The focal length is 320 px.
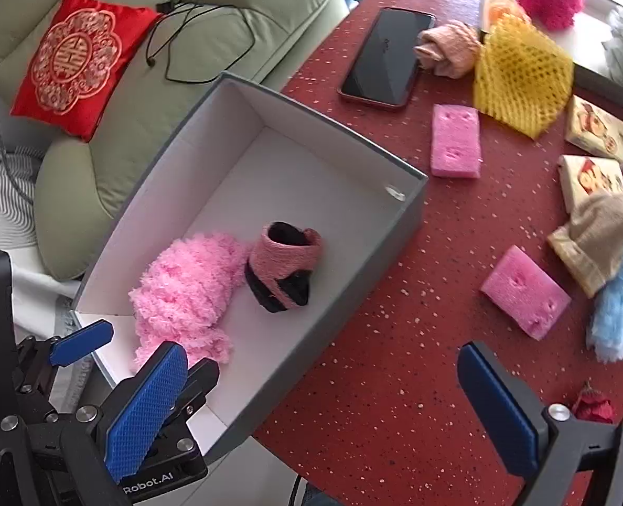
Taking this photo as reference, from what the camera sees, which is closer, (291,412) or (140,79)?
(291,412)

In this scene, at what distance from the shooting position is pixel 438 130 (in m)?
0.26

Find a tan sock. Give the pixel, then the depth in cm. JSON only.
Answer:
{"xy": [592, 240], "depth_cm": 18.2}

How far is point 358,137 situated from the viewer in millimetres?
203

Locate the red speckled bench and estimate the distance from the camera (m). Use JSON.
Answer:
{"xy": [382, 366], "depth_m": 0.264}

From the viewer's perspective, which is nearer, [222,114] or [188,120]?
[188,120]

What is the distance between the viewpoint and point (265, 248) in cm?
24.8

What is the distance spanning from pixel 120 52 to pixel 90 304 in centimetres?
75.5

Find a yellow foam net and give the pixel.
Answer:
(521, 75)

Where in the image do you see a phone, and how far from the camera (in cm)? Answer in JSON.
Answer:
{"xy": [387, 57], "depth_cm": 30.8}

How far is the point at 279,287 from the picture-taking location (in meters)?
0.26

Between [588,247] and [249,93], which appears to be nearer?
[588,247]

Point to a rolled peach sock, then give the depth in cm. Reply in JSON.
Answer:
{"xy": [450, 49], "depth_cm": 24.7}

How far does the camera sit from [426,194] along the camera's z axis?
0.918ft

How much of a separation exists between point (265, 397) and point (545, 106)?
365 millimetres

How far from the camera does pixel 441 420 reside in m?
0.24

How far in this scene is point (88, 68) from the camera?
2.006 feet

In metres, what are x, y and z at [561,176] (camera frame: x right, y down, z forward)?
(0.236, -0.072, 0.231)

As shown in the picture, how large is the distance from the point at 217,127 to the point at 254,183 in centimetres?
7.3

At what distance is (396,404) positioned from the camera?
0.25m

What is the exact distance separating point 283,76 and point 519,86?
1.706 ft

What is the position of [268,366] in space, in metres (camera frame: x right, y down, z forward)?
(-0.041, 0.108, 0.293)
